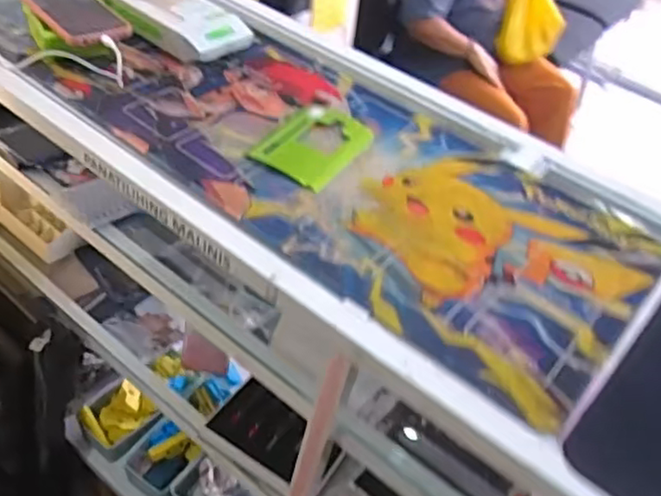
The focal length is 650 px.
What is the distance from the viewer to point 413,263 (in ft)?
1.969

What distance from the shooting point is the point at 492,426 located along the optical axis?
48.5 cm

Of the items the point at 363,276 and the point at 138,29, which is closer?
the point at 363,276

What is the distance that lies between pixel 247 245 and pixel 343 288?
93mm

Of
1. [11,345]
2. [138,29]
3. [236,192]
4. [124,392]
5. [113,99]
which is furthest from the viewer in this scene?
[124,392]

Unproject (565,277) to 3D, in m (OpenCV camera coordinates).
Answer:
(0.213, 0.028, 0.620)

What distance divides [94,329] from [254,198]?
53.1 centimetres

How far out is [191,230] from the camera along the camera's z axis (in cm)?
59.3

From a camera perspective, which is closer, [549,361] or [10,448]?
[549,361]

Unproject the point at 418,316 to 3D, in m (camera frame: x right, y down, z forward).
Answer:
(0.072, 0.057, 0.550)

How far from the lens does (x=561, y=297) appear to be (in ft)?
1.961

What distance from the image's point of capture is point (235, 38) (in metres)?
0.778

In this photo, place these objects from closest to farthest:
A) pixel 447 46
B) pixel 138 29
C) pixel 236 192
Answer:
pixel 236 192 < pixel 138 29 < pixel 447 46

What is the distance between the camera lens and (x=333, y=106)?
745mm

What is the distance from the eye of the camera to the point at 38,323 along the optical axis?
2.955 feet

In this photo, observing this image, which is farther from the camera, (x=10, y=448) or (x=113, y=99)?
(x=10, y=448)

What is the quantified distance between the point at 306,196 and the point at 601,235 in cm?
29.3

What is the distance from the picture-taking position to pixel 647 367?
553mm

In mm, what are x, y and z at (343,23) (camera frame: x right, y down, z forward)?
(23, -441, 1313)

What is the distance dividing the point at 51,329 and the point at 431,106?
60.4 cm

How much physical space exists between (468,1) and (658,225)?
1297 millimetres

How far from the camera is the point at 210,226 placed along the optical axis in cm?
59.0

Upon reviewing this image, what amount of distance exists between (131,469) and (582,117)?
6.916ft
